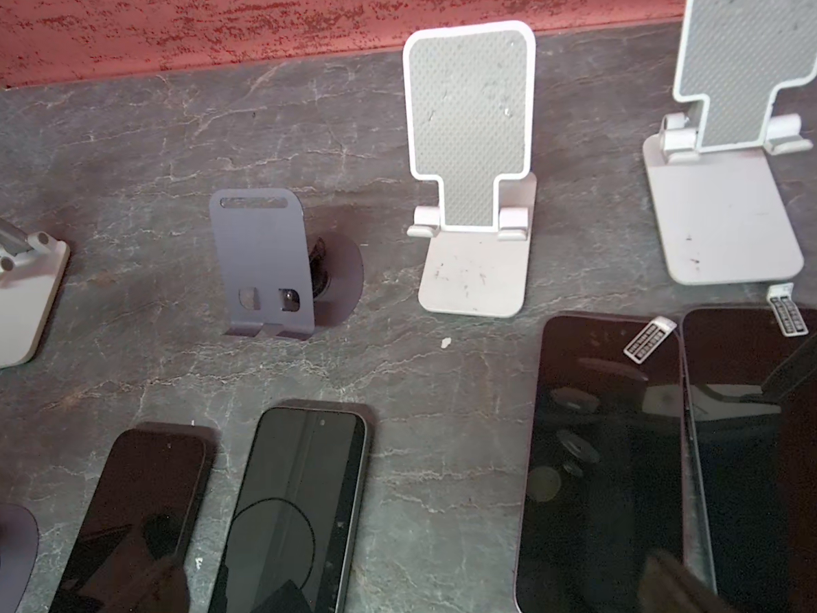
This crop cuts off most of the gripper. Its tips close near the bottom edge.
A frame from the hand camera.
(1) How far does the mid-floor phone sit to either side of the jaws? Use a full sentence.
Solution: Measured left/right from the fingertips, the mid-floor phone sits 6.5 centimetres to the left.
